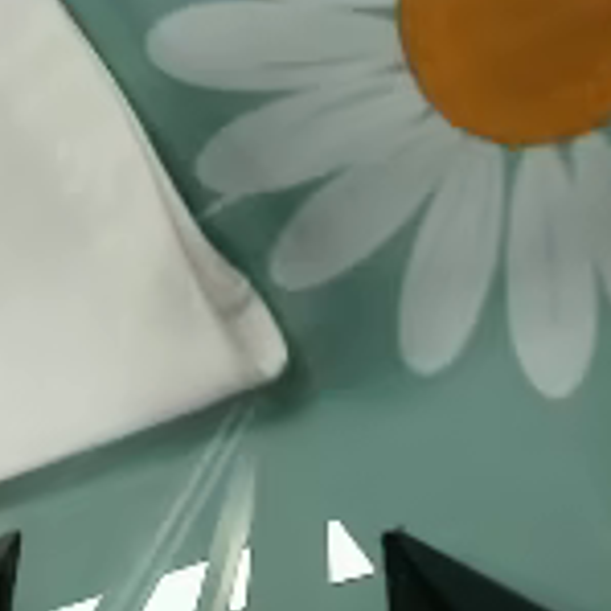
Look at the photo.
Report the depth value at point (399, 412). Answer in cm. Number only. 18
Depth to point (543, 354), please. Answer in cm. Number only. 17
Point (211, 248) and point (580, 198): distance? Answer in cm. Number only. 6
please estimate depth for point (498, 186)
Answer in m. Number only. 0.16
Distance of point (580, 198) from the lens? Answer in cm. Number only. 16
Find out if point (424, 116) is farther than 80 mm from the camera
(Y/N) Y
